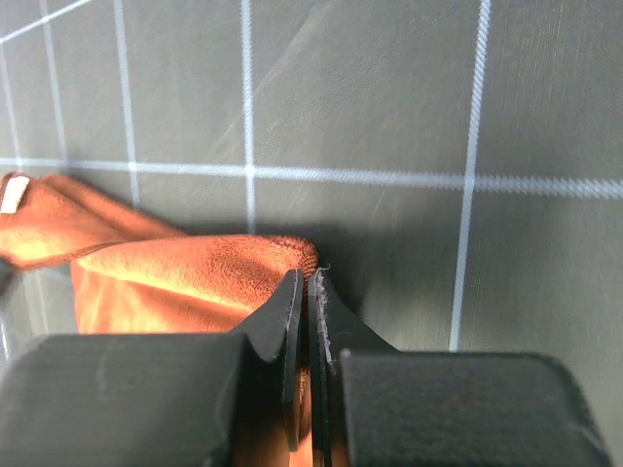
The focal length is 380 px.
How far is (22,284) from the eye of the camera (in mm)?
433

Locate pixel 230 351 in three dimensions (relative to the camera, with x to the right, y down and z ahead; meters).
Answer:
(-0.009, 0.013, 0.040)

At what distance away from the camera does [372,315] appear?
165 millimetres

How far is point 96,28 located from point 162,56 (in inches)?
2.94

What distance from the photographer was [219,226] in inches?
8.38

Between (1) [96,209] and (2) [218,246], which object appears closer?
(2) [218,246]

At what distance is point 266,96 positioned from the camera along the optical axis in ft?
0.582

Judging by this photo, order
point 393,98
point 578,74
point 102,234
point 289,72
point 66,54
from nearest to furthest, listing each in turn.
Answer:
point 578,74 → point 393,98 → point 289,72 → point 102,234 → point 66,54

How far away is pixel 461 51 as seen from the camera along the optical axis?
0.413 ft

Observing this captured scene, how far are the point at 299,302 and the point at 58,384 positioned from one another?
0.081 metres

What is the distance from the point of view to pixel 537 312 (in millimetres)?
127

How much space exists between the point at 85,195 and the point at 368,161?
23.1 centimetres

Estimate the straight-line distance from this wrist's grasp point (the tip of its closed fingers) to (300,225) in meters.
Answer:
0.037

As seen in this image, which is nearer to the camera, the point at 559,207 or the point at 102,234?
the point at 559,207

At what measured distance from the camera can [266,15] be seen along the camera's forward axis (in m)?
0.169

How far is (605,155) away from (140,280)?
0.208 meters

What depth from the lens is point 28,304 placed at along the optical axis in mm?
432

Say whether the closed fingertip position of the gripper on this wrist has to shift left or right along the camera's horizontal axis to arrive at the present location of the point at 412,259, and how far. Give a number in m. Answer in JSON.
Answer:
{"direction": "right", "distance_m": 0.042}

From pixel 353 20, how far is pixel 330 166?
57mm

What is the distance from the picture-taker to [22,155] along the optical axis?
1.192ft

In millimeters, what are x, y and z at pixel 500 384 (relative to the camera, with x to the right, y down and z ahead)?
(16, 13, 32)

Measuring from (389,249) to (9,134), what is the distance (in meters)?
0.411

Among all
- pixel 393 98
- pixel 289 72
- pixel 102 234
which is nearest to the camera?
pixel 393 98

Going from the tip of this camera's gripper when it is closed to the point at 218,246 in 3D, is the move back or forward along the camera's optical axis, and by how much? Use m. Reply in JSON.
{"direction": "forward", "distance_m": 0.033}

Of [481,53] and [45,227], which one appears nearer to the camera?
[481,53]

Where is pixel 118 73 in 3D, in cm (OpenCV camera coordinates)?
(-12.6, -10.4, 24.5)

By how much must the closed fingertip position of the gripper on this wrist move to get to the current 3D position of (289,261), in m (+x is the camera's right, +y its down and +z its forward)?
(-0.007, -0.006, 0.009)
